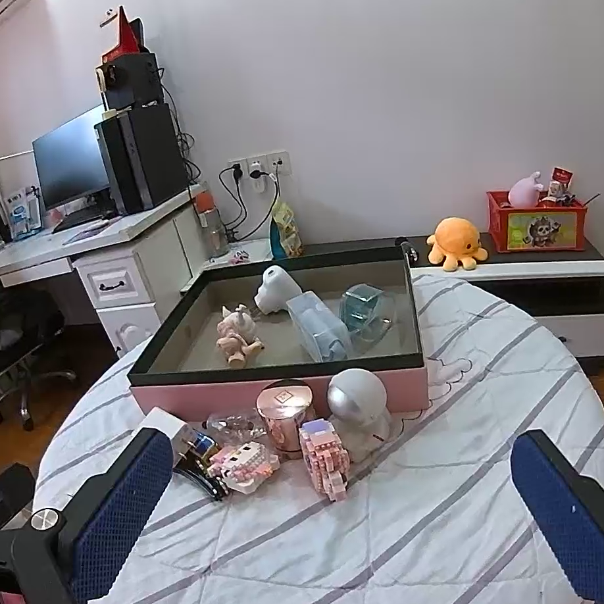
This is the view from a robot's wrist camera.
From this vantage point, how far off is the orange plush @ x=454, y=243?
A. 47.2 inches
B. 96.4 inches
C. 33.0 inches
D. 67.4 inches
A
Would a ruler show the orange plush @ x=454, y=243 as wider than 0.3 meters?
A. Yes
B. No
B
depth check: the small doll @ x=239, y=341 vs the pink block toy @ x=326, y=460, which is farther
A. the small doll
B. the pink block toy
A
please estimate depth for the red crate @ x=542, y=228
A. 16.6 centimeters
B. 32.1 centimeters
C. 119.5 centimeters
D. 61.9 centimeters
C
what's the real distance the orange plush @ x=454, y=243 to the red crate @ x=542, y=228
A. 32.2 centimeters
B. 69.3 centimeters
A
